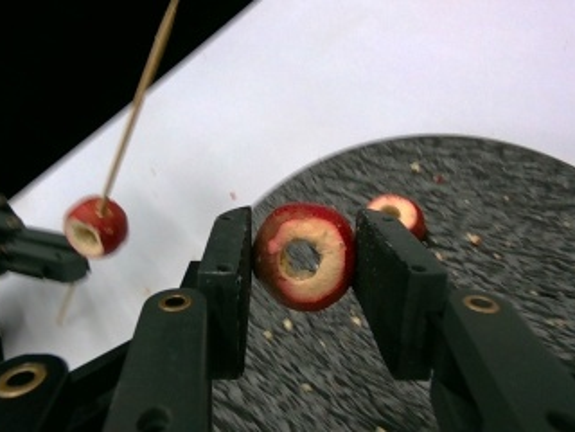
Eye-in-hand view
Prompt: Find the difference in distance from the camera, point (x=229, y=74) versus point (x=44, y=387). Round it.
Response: Close to 15 inches.

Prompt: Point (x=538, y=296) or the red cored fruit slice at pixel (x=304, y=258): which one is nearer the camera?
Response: The nearer one is point (x=538, y=296).

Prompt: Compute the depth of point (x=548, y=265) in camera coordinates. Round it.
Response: It's 7 inches away.

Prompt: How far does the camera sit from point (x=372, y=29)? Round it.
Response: The camera is 14 inches from point (x=372, y=29).

